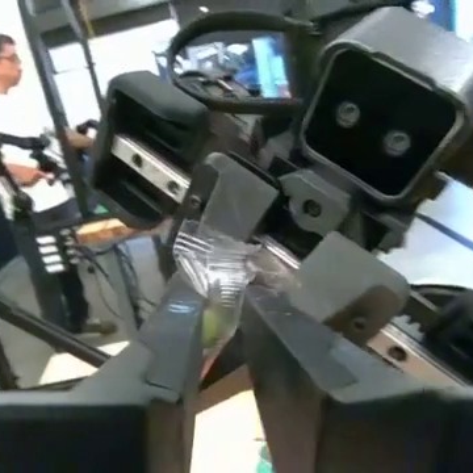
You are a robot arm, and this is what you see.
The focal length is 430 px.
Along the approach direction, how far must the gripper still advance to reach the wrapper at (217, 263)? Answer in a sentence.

Depth-wise, along the approach, the wrapper at (217, 263) lies in front of the fingers by 0.020 metres.

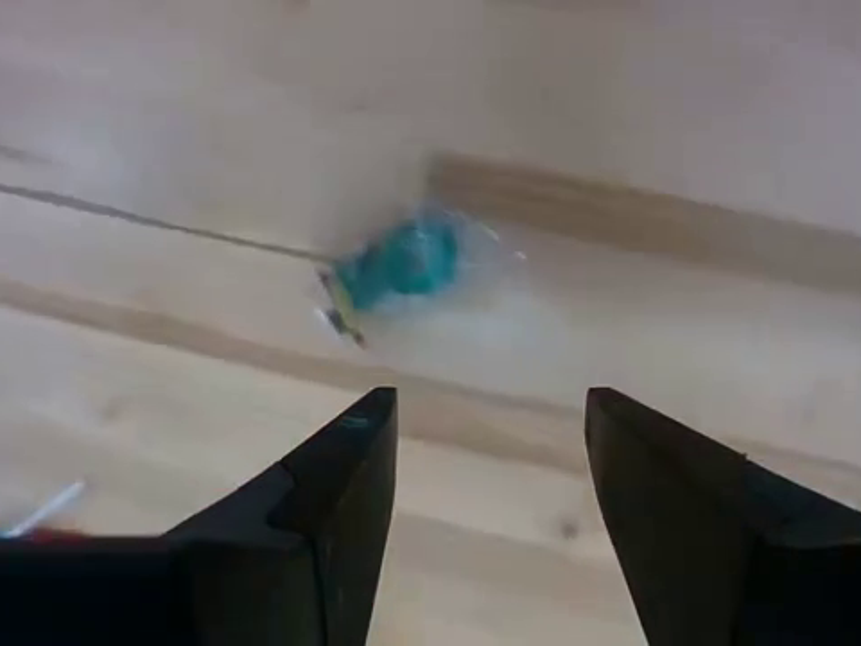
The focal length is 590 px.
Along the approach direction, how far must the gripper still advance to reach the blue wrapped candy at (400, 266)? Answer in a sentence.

Depth-wise, along the approach, the blue wrapped candy at (400, 266) lies in front of the fingers by 0.089 metres.

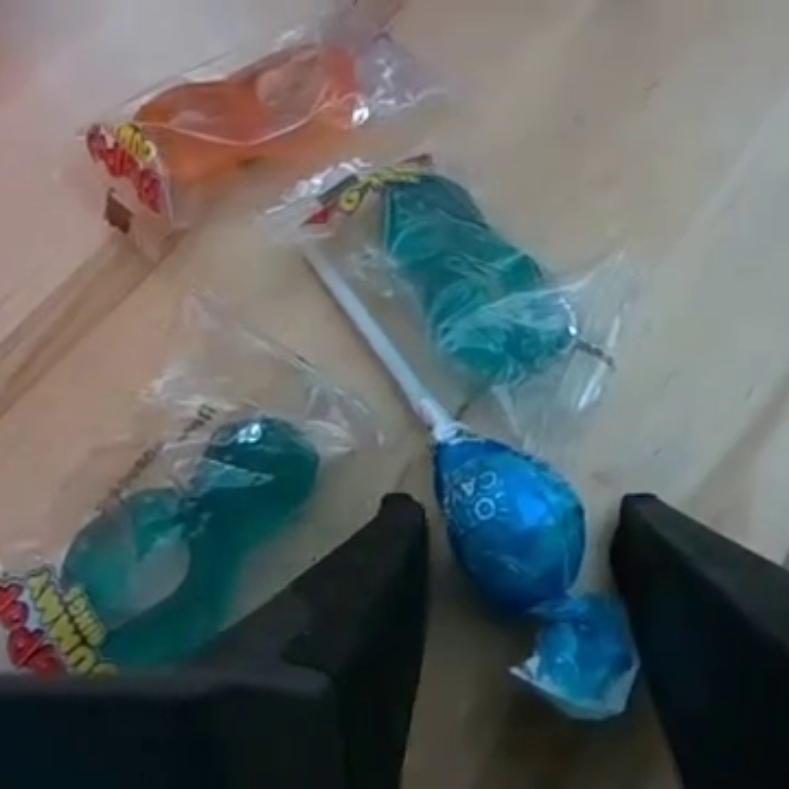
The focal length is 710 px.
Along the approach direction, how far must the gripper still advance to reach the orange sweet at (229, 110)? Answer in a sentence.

Depth-wise, along the approach, the orange sweet at (229, 110) lies in front of the fingers by 0.055 metres.

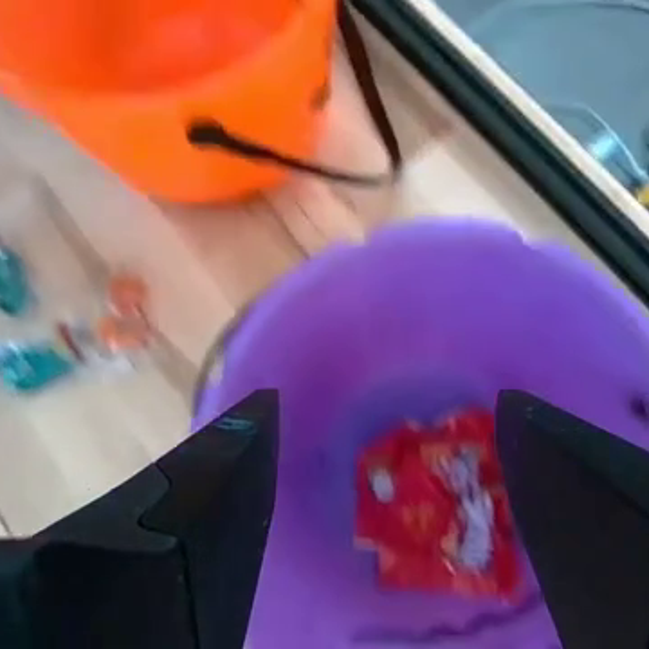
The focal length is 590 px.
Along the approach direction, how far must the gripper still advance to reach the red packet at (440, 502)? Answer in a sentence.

Depth-wise, along the approach, the red packet at (440, 502) lies in front of the fingers by 0.135 metres.

